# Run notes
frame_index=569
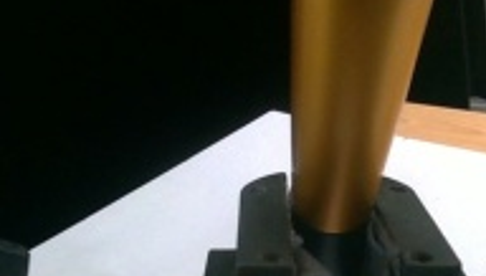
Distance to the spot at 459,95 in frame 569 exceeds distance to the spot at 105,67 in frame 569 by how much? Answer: ~25.8 cm.
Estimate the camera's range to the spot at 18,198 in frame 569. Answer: ~106.4 cm.
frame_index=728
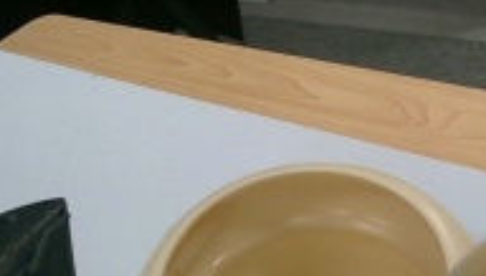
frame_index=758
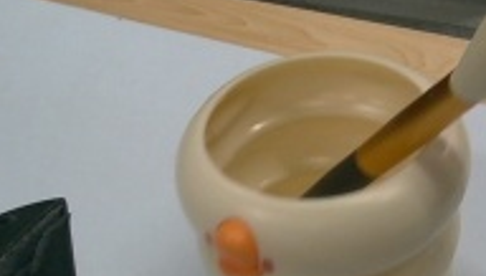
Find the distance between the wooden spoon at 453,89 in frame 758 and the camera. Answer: ~13.9 cm.
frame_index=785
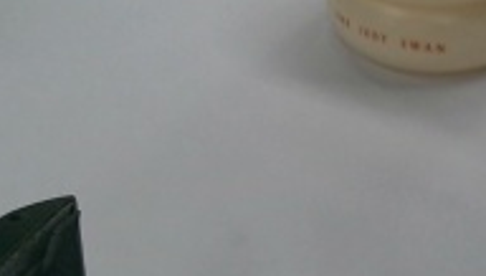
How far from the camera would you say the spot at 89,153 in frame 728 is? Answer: ~38.0 cm.
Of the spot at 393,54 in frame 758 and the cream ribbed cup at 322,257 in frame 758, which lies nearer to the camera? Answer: The cream ribbed cup at 322,257 in frame 758.
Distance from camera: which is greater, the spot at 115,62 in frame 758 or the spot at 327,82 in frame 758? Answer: The spot at 115,62 in frame 758.
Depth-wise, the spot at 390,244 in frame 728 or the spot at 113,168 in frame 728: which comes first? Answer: The spot at 390,244 in frame 728.
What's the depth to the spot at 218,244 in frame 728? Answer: ~18.3 cm.
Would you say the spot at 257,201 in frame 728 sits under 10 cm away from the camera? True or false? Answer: False.
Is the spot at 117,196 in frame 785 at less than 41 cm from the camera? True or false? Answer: True.
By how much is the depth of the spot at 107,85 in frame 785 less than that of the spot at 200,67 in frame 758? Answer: 13.7 cm.
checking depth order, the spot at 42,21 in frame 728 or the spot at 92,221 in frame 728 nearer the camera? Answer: The spot at 92,221 in frame 728.
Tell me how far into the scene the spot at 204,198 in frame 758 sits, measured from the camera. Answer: ~17.5 cm.
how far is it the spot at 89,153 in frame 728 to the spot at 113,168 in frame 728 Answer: ~2.8 cm.
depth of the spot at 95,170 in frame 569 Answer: ~114.5 cm.
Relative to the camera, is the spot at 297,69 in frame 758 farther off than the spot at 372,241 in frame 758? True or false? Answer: True.
